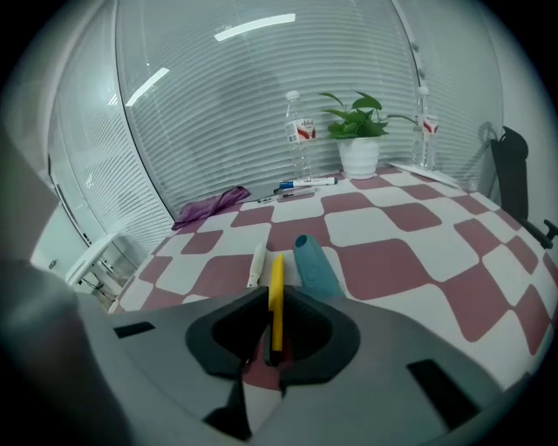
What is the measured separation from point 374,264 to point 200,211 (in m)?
0.386

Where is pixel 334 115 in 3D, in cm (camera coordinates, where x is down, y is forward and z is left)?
(-31.8, 31.5, -16.8)

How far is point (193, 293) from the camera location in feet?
0.439

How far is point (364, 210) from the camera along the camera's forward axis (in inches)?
7.29

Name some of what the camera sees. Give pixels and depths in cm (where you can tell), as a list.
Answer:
- yellow pen (275, 287)
- white pen (257, 262): 14.4 cm

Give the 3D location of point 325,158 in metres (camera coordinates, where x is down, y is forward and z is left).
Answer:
(-0.198, 0.376, -0.148)

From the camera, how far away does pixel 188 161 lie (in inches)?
16.03

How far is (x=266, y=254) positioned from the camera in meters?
0.163

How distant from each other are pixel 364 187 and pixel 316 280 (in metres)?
0.235

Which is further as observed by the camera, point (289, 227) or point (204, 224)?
point (204, 224)

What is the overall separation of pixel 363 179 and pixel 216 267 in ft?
1.152

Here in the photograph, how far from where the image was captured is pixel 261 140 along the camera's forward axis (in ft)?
1.227

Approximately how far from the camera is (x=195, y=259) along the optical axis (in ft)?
0.621

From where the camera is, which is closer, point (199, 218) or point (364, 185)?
point (364, 185)

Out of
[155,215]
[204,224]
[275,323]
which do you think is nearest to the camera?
[275,323]

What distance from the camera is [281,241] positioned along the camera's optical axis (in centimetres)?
17.7

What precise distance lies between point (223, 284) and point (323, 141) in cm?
43.9

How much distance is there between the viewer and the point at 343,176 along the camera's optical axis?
322mm
